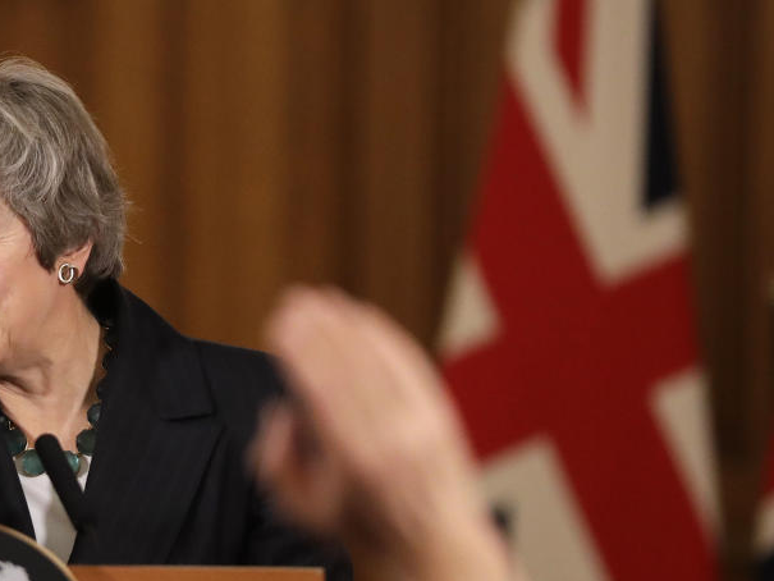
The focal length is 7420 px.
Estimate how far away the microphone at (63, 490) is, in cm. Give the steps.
Edge pixels: (45, 433), (88, 539)
Actual size across the line of sight: about 9.3 cm
Size in pixels = sqrt((88 - 45)^2 + (539 - 433)^2) = 114 px
Depth = focal length * actual size / size in pixels = 7420 * 9.3 / 114 = 605.3 cm
